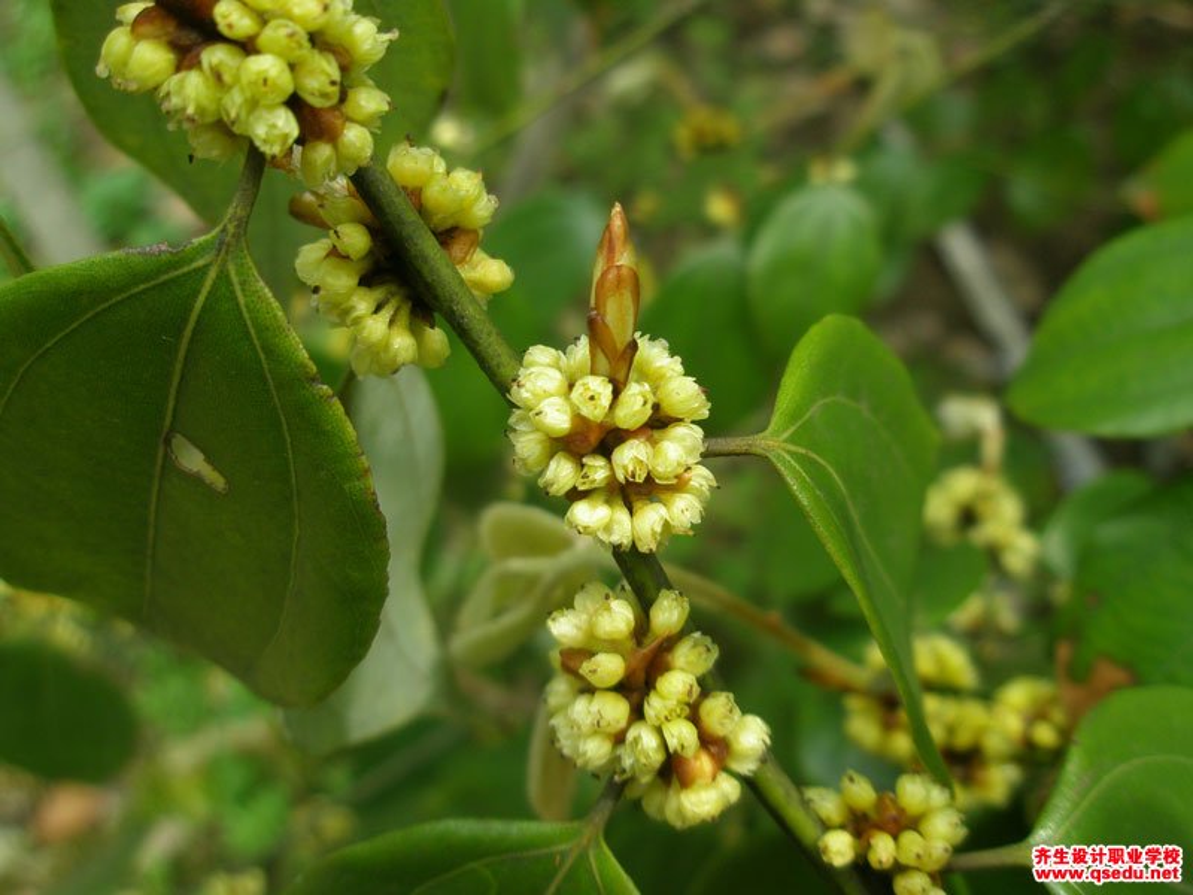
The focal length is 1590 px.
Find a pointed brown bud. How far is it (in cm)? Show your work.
Location: (613, 303)
Endpoints: (615, 387), (616, 205)
Apparent size = √((616 - 615)² + (387 - 205)²) = 182 px
True size ≈ 1.5 cm
Depth = focal length · true size / apparent size = 1590 · 1.5 / 182 = 13.1 cm
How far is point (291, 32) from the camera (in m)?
0.122
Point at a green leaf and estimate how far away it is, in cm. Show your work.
Location: (859, 482)
Endpoints: (823, 321), (935, 773)
Apparent size = √((935 - 823)² + (773 - 321)²) = 466 px
True size ≈ 4.3 cm
Depth = focal length · true size / apparent size = 1590 · 4.3 / 466 = 14.7 cm
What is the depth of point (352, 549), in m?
0.134
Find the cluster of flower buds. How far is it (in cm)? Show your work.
Location: (613, 418)
Endpoints: (613, 209), (640, 549)
Apparent size = √((640 - 613)² + (549 - 209)²) = 341 px
True size ≈ 2.8 cm
Depth = focal length · true size / apparent size = 1590 · 2.8 / 341 = 13.1 cm
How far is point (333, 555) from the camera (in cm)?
13.6
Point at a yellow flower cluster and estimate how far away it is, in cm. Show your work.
Location: (647, 706)
Endpoints: (573, 604), (725, 807)
Apparent size = √((725 - 573)² + (807 - 604)²) = 254 px
True size ≈ 2.2 cm
Depth = focal length · true size / apparent size = 1590 · 2.2 / 254 = 13.8 cm
